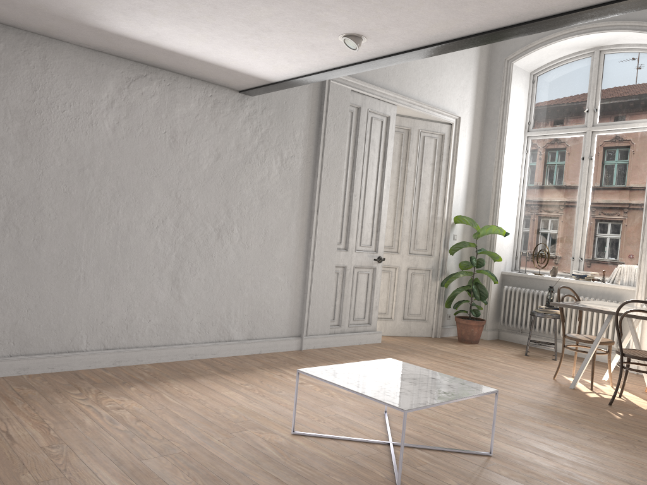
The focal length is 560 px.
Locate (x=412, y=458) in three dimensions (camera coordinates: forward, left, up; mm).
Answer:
(3166, -502, -1192)

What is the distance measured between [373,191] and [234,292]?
2.14m

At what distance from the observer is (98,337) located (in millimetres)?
4459

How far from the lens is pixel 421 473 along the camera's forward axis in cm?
297

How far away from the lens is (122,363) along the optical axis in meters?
4.58

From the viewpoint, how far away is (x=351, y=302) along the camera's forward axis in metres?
6.35

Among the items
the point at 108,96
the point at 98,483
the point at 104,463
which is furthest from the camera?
the point at 108,96

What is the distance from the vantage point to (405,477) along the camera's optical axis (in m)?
2.90

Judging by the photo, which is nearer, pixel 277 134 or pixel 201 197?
pixel 201 197

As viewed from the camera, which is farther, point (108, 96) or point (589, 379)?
point (589, 379)

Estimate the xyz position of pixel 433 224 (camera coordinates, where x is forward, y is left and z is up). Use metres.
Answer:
(7.33, -1.44, 0.30)

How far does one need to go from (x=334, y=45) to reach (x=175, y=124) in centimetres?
174

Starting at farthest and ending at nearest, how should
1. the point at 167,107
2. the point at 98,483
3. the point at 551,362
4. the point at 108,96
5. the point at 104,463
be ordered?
the point at 551,362 → the point at 167,107 → the point at 108,96 → the point at 104,463 → the point at 98,483

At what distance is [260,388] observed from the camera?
4.28 metres

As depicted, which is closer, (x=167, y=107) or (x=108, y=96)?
(x=108, y=96)

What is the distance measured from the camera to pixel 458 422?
12.8 feet

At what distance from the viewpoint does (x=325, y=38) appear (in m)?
3.57

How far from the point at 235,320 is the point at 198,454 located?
7.85 feet

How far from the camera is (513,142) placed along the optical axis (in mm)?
7657

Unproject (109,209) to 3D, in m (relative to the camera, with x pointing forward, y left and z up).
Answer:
(4.44, 1.70, 0.30)

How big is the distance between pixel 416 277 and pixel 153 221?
12.3 ft

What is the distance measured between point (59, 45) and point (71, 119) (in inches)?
20.9

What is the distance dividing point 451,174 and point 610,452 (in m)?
4.44
